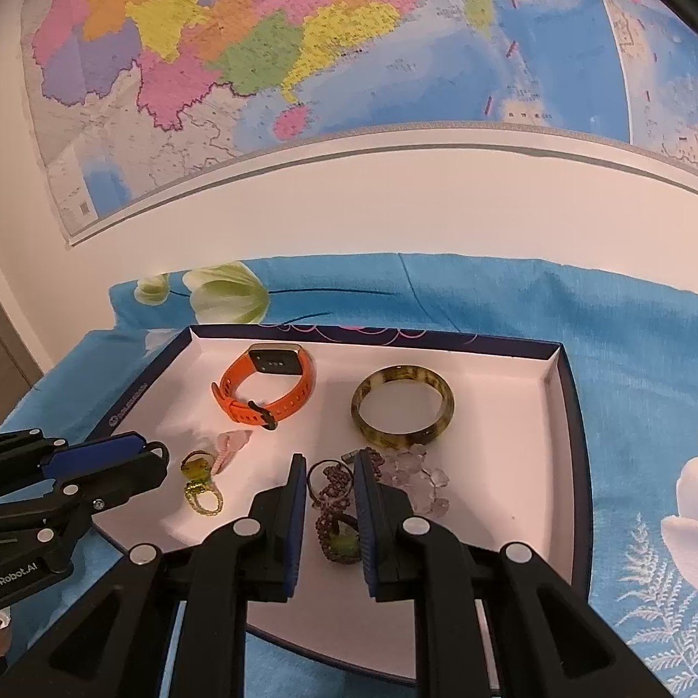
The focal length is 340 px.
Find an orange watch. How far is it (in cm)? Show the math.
Location: (271, 358)
Endpoints: (231, 418), (304, 350)
Size in pixels = √((304 − 231)² + (418 − 350)²) = 100 px
Real size ≈ 6.7 cm
Depth = focal length × real size ÷ size in pixels = 340 × 6.7 ÷ 100 = 22.8 cm
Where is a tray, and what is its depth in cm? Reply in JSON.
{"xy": [513, 455], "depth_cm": 15.9}
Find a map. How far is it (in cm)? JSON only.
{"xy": [122, 137], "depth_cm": 27.5}
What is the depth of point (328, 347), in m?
0.240
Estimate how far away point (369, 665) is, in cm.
10.1
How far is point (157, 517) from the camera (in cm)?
17.6
